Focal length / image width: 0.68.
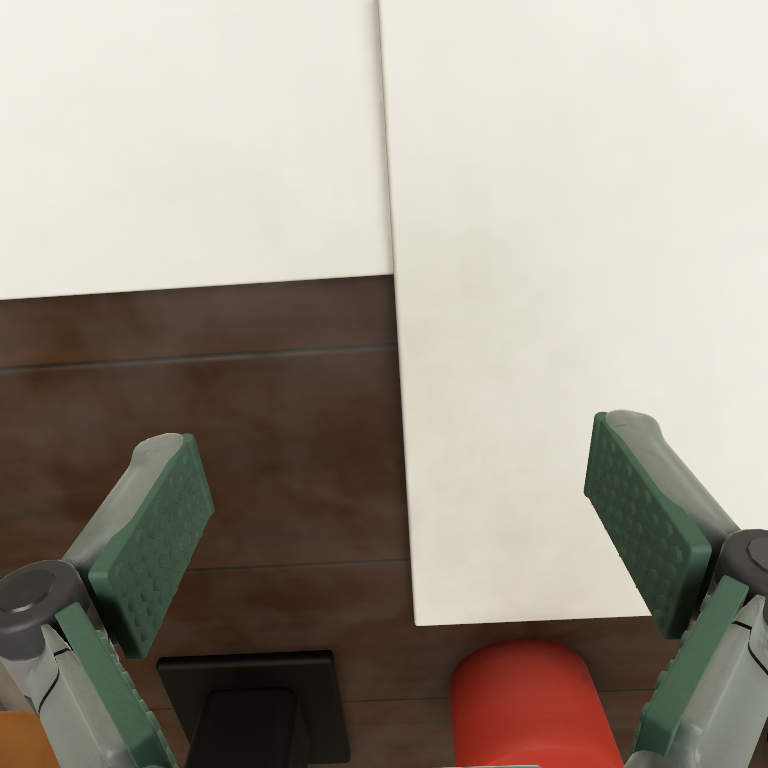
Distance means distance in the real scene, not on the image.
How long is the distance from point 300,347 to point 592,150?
145 millimetres

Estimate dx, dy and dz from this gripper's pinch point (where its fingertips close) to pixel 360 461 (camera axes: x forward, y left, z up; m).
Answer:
(0.146, 0.015, -0.021)

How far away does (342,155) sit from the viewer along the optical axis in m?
0.20

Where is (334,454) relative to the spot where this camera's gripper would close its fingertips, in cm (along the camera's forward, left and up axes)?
(14.4, 2.8, -1.7)

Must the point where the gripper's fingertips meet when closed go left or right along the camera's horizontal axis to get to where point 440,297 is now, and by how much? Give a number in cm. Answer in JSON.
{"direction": "right", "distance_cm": 2.1}

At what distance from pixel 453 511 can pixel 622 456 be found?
18.3cm

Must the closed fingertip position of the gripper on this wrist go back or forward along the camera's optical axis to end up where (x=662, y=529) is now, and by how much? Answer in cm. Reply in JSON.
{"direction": "back", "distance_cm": 3.8}

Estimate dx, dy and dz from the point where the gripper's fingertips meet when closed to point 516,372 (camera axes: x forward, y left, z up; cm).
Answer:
(11.0, -5.8, 2.5)

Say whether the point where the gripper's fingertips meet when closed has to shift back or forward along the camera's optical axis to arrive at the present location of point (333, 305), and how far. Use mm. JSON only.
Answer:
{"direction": "forward", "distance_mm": 104}

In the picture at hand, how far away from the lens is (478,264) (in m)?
0.22

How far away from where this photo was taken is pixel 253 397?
0.26 meters

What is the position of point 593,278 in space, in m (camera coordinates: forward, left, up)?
(0.222, -0.087, 0.044)

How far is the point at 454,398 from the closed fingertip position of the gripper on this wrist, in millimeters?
121

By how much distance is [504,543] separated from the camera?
30.0cm

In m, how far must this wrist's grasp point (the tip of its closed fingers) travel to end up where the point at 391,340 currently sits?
0.12

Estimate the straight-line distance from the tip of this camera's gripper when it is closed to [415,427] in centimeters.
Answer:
12.6

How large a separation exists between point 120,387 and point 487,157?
0.20 metres

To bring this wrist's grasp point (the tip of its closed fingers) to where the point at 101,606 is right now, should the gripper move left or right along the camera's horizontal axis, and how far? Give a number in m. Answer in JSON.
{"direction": "left", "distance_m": 0.056}

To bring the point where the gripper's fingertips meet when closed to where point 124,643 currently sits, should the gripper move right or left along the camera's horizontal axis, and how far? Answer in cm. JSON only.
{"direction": "left", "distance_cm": 5.2}

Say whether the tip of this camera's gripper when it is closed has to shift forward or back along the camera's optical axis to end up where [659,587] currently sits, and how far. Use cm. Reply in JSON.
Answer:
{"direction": "back", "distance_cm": 3.4}
